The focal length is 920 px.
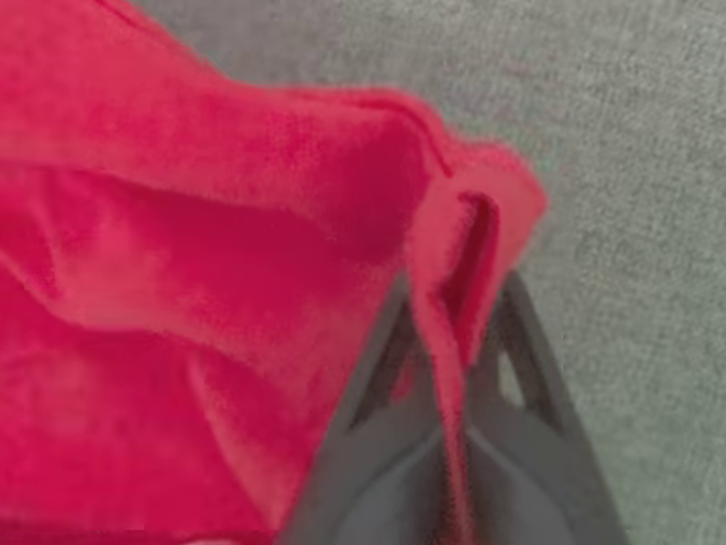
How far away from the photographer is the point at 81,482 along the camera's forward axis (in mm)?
150

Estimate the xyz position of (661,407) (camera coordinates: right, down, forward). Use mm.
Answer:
(45, 20, 141)

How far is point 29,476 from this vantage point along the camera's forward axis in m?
0.152

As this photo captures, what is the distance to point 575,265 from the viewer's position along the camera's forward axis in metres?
0.143

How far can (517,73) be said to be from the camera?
0.474 feet

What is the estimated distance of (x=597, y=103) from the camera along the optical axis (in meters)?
0.143

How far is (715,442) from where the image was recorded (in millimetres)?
140

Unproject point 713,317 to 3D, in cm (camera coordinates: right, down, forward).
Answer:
(5.3, 0.7, 14.0)

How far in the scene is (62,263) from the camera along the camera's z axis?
0.474 ft

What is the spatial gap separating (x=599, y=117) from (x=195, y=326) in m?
0.069

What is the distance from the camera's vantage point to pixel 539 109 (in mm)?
144

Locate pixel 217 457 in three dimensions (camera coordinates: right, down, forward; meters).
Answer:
(-0.021, 0.027, 0.144)

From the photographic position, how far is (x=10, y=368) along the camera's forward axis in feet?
0.497
